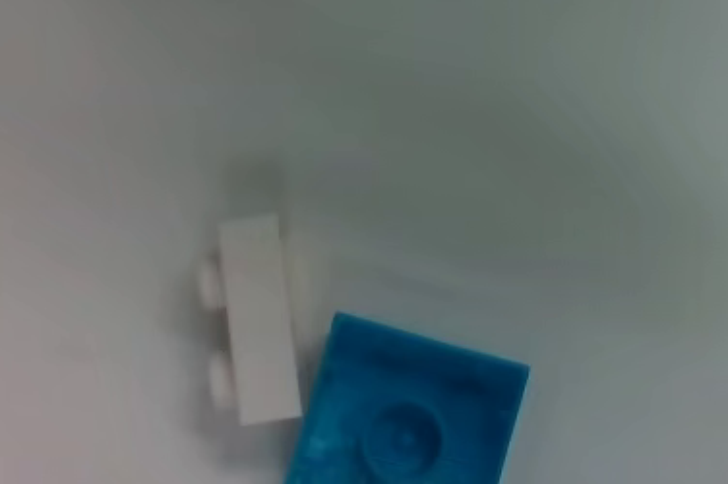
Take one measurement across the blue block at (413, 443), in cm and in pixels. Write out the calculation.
Physical size ≈ 3.0 cm
Endpoints: (308, 413), (500, 468)
Size in the image = √((500 − 308)² + (468 − 413)²) = 200 px
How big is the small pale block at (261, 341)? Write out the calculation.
Physical size ≈ 3.1 cm
Endpoints: (246, 220), (271, 421)
Size in the image = √((271 − 246)² + (421 − 220)²) = 203 px
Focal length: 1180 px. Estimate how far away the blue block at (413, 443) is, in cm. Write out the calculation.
Distance from the camera = focal length × physical size / size in the image = 1180 × 3.0 / 200 = 17.7 cm
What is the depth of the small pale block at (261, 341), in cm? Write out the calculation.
Distance from the camera = focal length × physical size / size in the image = 1180 × 3.1 / 203 = 18.0 cm
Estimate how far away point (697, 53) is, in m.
0.200
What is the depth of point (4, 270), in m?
0.192
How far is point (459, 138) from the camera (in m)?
0.197
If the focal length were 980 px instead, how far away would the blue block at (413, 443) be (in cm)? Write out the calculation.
Distance from the camera = focal length × physical size / size in the image = 980 × 3.0 / 200 = 14.7 cm
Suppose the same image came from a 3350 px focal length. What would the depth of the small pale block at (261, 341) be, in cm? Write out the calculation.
Distance from the camera = focal length × physical size / size in the image = 3350 × 3.1 / 203 = 51.2 cm
